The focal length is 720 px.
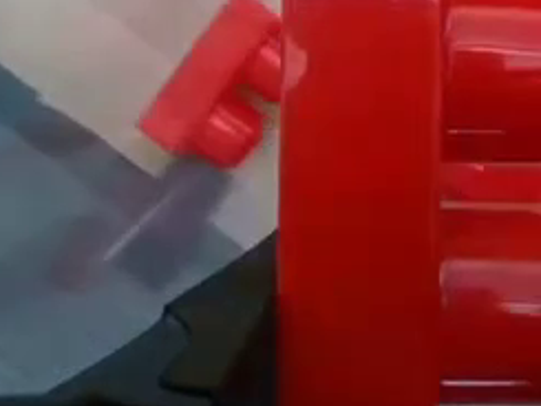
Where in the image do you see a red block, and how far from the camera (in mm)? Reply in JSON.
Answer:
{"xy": [363, 175], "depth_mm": 80}

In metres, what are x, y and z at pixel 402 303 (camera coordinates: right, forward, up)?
(0.015, 0.081, -0.011)

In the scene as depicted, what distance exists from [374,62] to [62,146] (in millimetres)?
254

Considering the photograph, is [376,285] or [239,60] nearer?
[376,285]

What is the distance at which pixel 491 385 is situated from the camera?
0.290 feet

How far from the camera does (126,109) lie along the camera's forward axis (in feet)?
0.994

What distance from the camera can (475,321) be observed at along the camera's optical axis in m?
0.085

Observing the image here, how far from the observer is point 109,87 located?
30.3 centimetres

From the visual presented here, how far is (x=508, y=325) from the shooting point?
0.085 m

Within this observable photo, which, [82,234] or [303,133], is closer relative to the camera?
[303,133]

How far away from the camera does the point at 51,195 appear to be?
320 mm

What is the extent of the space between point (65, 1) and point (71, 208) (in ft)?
0.283

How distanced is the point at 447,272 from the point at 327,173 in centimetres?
2.0

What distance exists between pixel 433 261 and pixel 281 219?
1.8 centimetres

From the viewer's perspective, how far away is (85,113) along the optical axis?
30.7 centimetres

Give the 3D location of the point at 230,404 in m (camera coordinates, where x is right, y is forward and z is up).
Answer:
(-0.003, 0.064, -0.017)

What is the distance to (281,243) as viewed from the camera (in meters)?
0.083

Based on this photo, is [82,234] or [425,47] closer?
[425,47]
